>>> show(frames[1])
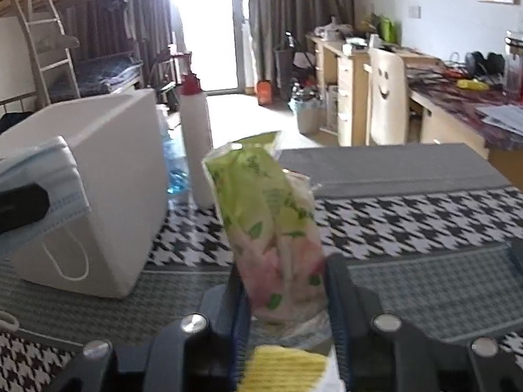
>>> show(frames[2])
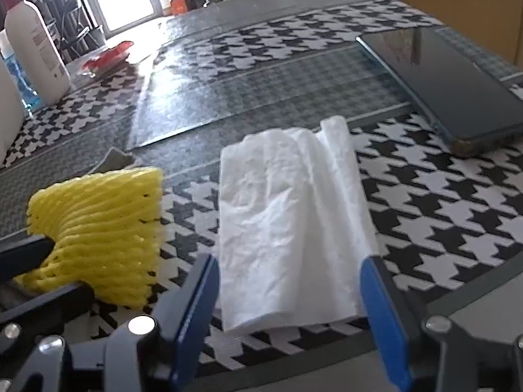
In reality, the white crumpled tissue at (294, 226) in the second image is 7 centimeters wide.
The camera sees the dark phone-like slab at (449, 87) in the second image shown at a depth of 20 centimeters.
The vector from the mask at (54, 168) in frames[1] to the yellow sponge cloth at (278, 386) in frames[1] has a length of 19 centimeters.
